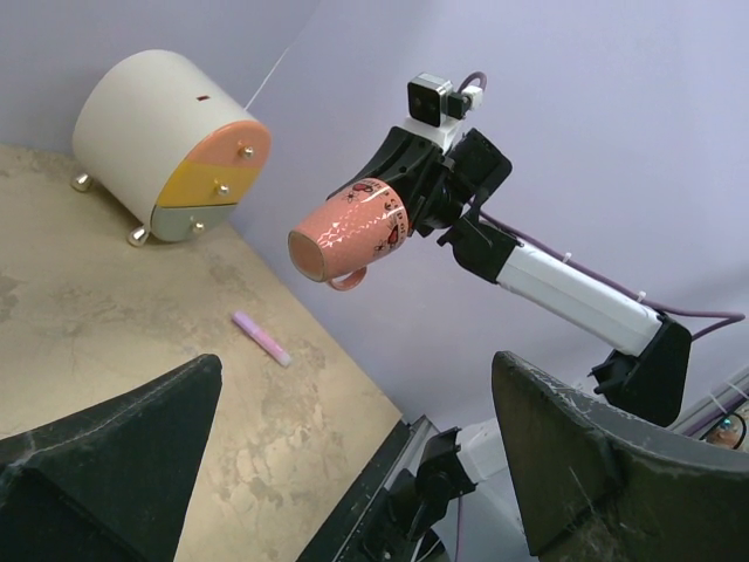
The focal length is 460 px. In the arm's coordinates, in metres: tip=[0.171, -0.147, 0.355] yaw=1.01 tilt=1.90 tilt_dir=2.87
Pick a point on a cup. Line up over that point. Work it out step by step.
Cup: at (359, 225)
Where the gripper would land: below the image
Gap right in the image ≈ 0.006 m
Gap up in the image ≈ 0.222 m
Image right, in the arm's axes = (cos(yaw), sin(yaw)) = (cos(1.01), sin(1.01)) = (0.532, 0.847)
Image up, in the arm's axes = (-sin(yaw), cos(yaw)) = (-0.847, 0.532)
Move = gap right × image right + gap up × image up = 0.006 × (0.532, 0.847) + 0.222 × (-0.847, 0.532) = (-0.185, 0.123) m
Goal = tip + move = (0.171, -0.147) + (-0.185, 0.123) = (-0.014, -0.024) m
Distance to move = √((-0.185)² + 0.123²) = 0.222 m
Lined up already (within 0.02 m)? 0.222 ≥ 0.02, so no
